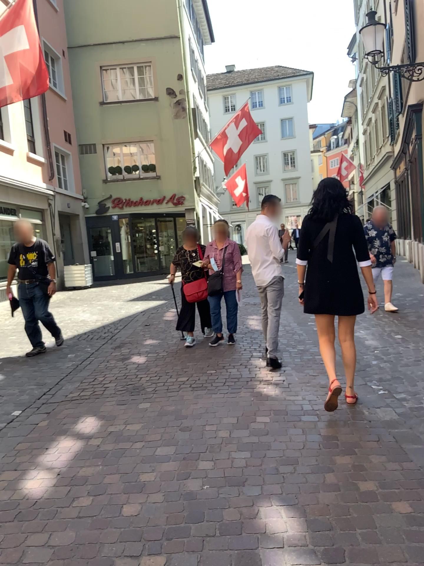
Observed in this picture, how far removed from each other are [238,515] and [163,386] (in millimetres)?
2131

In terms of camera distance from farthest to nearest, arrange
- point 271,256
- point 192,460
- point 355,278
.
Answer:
point 271,256 > point 355,278 > point 192,460

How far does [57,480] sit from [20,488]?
205 millimetres

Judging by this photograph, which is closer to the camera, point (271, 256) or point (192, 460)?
point (192, 460)

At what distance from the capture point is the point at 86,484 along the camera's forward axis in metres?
2.65

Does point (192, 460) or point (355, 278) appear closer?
point (192, 460)

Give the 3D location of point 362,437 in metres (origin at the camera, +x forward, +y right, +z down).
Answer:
(3.01, 0.95, 1.00)

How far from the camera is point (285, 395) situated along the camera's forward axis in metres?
3.85

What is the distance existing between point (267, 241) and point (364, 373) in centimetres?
160

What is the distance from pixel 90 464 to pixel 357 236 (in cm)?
240

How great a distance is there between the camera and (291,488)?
2.45 metres

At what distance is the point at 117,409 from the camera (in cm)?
382

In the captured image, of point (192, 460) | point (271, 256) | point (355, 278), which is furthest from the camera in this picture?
point (271, 256)

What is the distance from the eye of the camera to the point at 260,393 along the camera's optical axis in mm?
3936

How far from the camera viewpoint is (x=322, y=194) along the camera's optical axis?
3.44 m

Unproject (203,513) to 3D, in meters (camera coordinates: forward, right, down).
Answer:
(2.28, -0.05, 1.12)

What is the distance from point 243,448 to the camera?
2939mm

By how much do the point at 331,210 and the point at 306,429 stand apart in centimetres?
155

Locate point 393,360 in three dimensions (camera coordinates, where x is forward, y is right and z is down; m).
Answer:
(4.57, 1.75, 0.76)

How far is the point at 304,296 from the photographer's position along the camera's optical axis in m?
3.64

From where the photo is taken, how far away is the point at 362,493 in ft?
7.81

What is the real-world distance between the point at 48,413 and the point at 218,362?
1.80m
